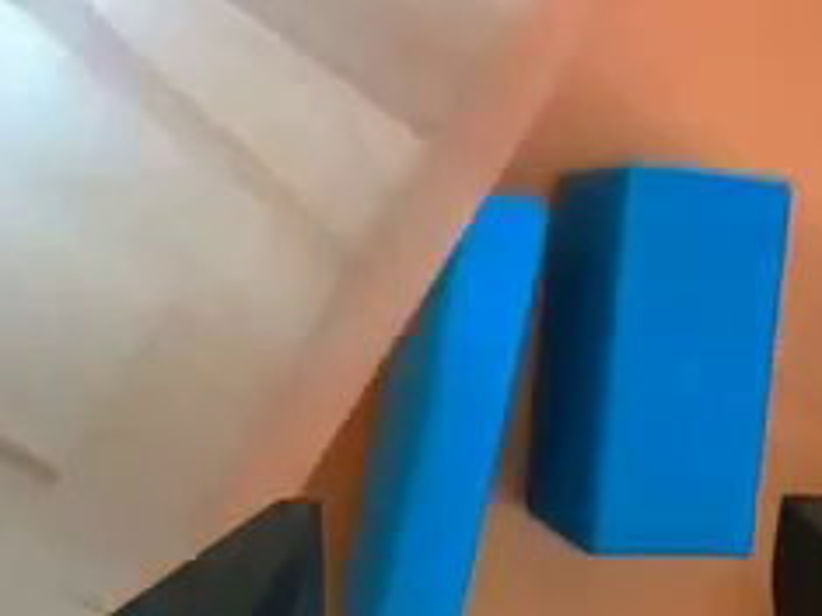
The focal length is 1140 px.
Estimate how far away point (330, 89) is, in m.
0.187
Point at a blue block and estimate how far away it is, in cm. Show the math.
Position in the image: (666, 260)
Opposite edges: (634, 552), (676, 170)
Size in pixels = √((676 − 634)² + (552 − 170)²) = 384 px
Physical size ≈ 5.9 cm
Depth = focal length × physical size / size in pixels = 1140 × 5.9 / 384 = 17.5 cm
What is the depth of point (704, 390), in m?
0.176
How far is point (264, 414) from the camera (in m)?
0.189
